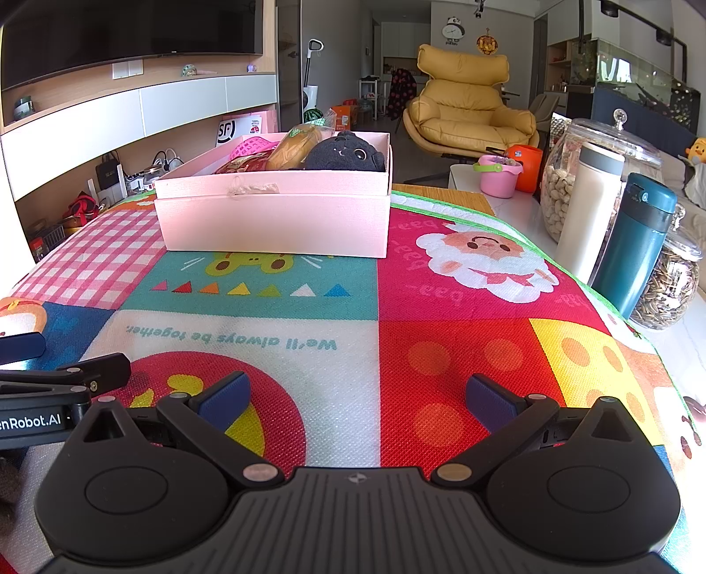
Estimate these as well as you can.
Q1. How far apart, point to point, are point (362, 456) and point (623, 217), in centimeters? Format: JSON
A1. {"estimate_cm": 33.6}

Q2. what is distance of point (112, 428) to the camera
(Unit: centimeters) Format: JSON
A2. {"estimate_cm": 6.6}

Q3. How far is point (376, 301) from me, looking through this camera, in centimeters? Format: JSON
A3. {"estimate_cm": 20.5}

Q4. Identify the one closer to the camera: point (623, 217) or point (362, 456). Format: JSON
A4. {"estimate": "point (362, 456)"}

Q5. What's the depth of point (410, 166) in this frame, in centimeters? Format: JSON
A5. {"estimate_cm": 234.8}

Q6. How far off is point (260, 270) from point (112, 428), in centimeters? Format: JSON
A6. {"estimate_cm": 17.7}

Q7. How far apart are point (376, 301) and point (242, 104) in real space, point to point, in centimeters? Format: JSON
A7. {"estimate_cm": 171.7}

